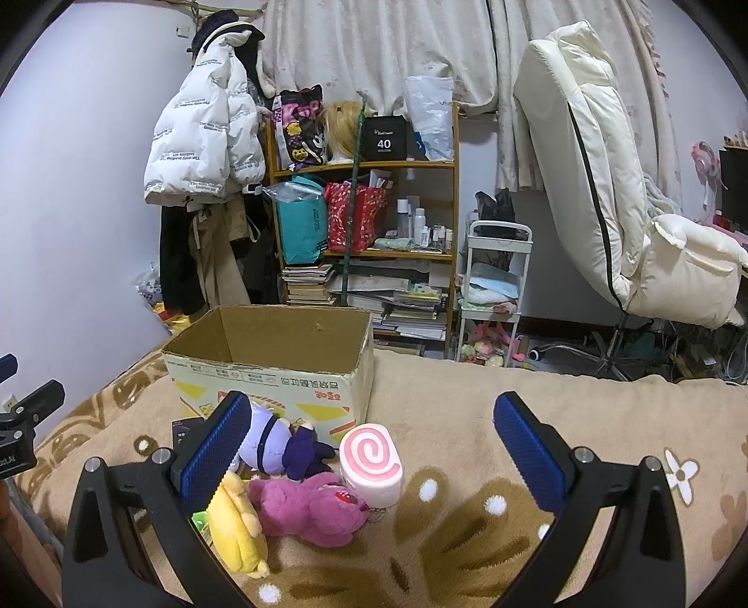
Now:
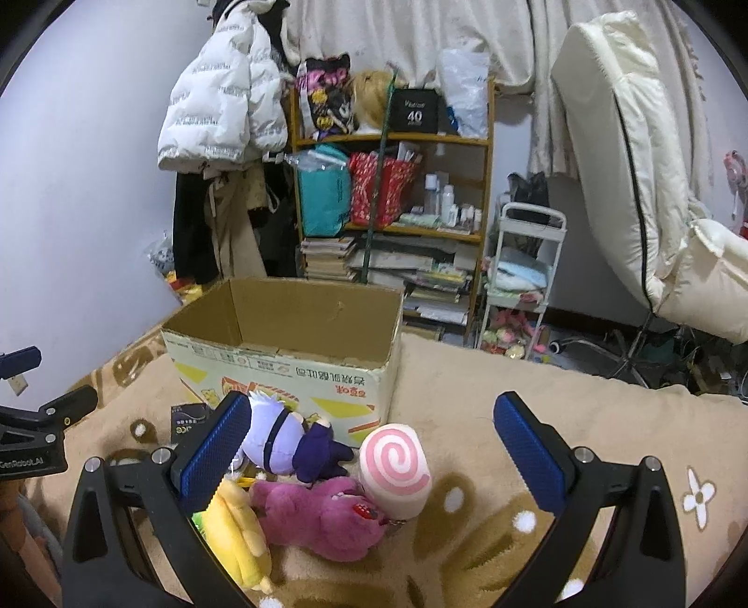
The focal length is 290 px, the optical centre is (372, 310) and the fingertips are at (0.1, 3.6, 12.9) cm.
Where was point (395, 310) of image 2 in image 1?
[365, 325]
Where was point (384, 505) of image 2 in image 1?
[363, 492]
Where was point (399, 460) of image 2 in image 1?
[373, 452]
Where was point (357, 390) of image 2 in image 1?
[333, 394]
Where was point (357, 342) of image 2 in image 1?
[333, 355]
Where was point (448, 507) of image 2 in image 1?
[423, 496]
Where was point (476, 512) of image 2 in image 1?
[450, 500]
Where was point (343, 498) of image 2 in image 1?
[328, 489]
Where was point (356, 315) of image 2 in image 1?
[332, 333]
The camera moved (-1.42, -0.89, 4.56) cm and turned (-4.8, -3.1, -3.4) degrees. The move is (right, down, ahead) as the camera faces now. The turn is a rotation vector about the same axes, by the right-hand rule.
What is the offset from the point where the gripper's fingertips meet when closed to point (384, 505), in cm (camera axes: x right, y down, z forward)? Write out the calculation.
Match in image 1: (363, 492)
Lens distortion: too large to triangulate
Estimated depth ≈ 18.5 cm
Right of the camera ≈ 0.9 cm
Down from the camera ≈ 14.9 cm
From the fingertips = (right, down, depth) - fingertips = (0.9, 14.9, 18.5) - (0.1, 3.6, 12.9) = (0.8, 11.3, 5.6) cm
Between the fingers? no
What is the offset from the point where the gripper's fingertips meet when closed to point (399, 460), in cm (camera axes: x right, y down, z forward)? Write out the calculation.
Match in image 1: (373, 452)
Lens distortion: significant, but it mostly cancels in the depth
Corrected for the turn = (373, 452) rotated by (4.8, 3.1, 3.4) degrees = (381, 423)
Shift in y = 423 - 460 = -37 px
Pixels from centre = 423 - 310 = 113 px
Depth = (focal length · move down - pixels from centre · move ahead) / shift = (290 · (-0.89) - 113 · 4.56) / (-37) = (-258.1 - 515.28) / (-37) = -773.38 / (-37) = 20.9 cm
Right of the camera ≈ 2.2 cm
Down from the camera ≈ 12.0 cm
From the fingertips = (right, down, depth) - fingertips = (2.2, 12.0, 20.9) - (0.1, 3.6, 12.9) = (2.1, 8.4, 8.0) cm
Between the fingers? no
